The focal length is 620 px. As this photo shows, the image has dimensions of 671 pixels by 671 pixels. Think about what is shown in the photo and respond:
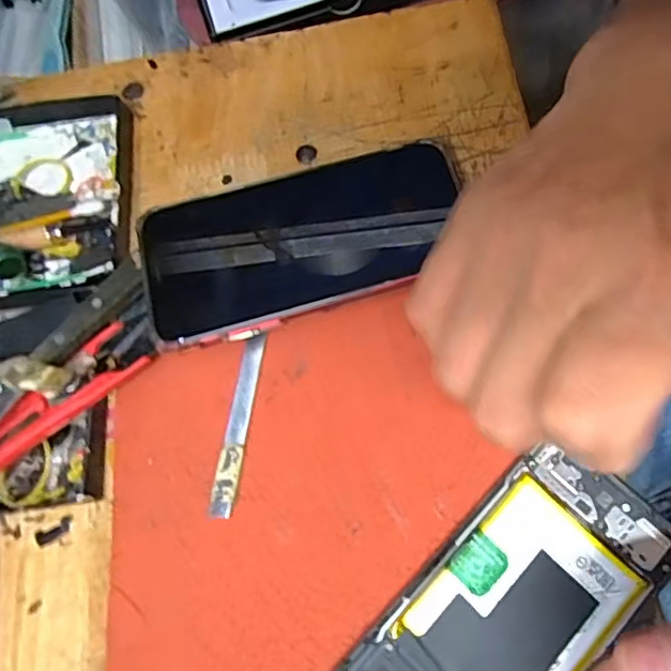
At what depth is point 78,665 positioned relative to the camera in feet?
0.936

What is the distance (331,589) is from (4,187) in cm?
26.1

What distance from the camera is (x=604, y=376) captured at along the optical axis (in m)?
0.132

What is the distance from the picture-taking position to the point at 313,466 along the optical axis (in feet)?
0.921

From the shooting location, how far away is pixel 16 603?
299 mm

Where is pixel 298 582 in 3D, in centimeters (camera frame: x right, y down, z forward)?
(-1.2, 10.0, 26.8)

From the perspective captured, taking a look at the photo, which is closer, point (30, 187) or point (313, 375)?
point (313, 375)

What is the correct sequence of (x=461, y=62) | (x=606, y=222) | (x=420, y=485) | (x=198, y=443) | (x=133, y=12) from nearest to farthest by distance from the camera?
(x=606, y=222)
(x=420, y=485)
(x=198, y=443)
(x=461, y=62)
(x=133, y=12)

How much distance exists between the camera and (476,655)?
0.775ft

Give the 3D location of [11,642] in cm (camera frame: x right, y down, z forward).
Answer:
(-12.6, 12.4, 29.4)

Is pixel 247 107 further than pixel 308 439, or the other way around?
pixel 247 107

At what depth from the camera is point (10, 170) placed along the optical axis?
363 mm

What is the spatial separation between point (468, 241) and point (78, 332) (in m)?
0.188

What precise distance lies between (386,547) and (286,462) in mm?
57

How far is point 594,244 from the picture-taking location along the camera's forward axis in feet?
0.486

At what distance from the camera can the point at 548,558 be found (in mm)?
238

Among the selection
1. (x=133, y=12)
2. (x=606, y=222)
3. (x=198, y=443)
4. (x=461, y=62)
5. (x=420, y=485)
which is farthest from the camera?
(x=133, y=12)

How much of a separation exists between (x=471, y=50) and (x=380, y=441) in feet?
0.706

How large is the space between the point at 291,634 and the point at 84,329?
156 millimetres

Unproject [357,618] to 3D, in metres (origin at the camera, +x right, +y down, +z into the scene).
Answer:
(0.012, 0.113, 0.258)

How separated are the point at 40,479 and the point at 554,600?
222mm

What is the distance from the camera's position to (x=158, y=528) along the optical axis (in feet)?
0.948

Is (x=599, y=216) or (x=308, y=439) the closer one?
(x=599, y=216)
